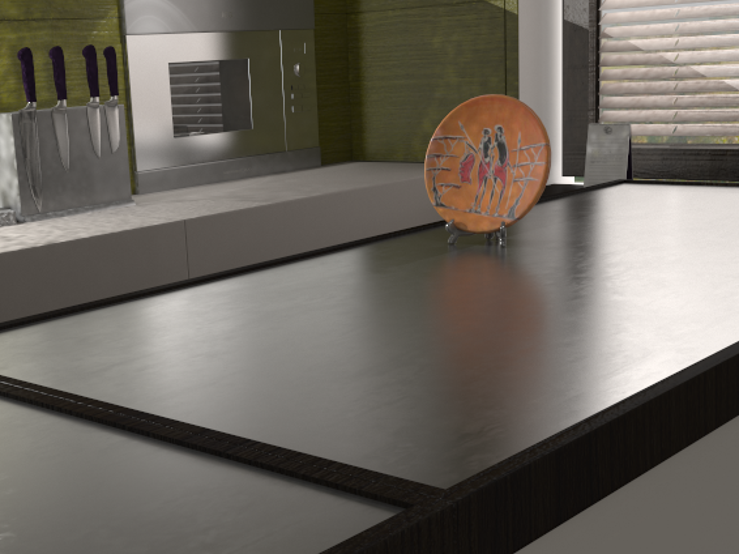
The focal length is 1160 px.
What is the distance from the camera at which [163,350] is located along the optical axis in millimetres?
1045

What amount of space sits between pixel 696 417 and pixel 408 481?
31 centimetres

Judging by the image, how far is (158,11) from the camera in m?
2.76

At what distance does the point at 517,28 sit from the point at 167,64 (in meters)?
0.88

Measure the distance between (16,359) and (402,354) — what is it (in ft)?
1.15

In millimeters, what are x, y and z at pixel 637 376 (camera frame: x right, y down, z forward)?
(205, 77, 911)

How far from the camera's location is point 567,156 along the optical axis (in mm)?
3130

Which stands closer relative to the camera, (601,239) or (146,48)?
(601,239)

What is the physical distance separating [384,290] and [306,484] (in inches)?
23.2

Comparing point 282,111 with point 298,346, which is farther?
point 282,111

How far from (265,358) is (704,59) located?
217 cm

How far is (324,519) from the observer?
2.12ft

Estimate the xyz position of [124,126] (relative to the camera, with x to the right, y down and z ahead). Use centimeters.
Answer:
(-54, -33, 254)

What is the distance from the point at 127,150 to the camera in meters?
2.55

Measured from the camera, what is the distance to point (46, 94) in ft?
8.36

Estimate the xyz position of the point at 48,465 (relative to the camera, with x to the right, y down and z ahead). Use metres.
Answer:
(-0.21, 0.12, 0.75)

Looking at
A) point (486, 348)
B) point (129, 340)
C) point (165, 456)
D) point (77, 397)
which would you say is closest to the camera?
point (165, 456)

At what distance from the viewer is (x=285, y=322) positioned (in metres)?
1.14

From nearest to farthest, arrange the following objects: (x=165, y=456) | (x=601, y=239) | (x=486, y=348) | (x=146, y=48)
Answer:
(x=165, y=456) < (x=486, y=348) < (x=601, y=239) < (x=146, y=48)

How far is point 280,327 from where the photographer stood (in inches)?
44.2

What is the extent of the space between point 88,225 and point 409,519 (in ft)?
5.72

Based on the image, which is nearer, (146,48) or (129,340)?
(129,340)

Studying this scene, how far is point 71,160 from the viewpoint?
2.43 m
